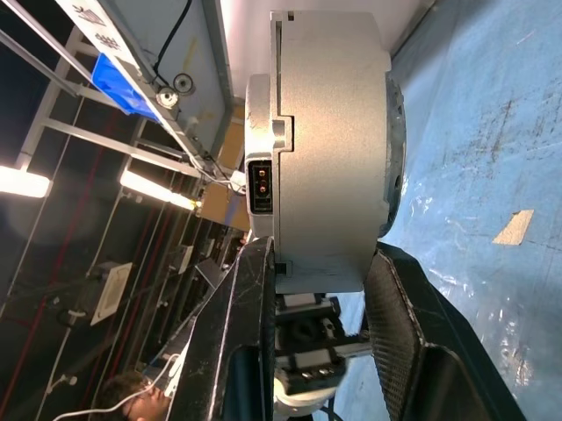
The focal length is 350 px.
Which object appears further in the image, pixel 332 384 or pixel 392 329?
pixel 332 384

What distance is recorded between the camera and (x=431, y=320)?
65 millimetres

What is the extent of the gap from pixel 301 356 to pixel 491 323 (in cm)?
12.5

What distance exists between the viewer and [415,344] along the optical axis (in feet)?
0.203

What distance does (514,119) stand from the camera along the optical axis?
274 mm

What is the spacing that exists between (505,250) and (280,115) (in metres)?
0.219

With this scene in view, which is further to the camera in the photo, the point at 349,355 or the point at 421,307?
the point at 349,355

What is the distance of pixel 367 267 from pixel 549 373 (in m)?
0.150

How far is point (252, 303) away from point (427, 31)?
707 millimetres

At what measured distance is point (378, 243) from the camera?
0.306 feet

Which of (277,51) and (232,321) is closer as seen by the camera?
(232,321)

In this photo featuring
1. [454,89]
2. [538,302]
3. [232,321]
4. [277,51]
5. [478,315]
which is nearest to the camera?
[232,321]

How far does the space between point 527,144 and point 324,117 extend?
24.1cm

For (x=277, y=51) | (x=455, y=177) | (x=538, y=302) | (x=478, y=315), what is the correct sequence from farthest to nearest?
(x=455, y=177) > (x=478, y=315) > (x=538, y=302) > (x=277, y=51)

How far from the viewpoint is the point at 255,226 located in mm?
97

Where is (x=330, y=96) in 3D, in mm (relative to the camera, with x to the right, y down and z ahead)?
(12, -27, 81)

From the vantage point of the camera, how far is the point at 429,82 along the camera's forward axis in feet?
1.655

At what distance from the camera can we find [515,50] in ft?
1.015

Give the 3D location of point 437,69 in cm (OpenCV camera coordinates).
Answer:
(23.1, -20.8, 49.5)

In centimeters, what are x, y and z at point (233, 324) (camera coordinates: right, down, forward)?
(-0.8, 2.1, 6.4)

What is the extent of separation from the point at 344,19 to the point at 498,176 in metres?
0.237

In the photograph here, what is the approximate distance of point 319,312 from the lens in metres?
0.214

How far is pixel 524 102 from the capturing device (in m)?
0.269
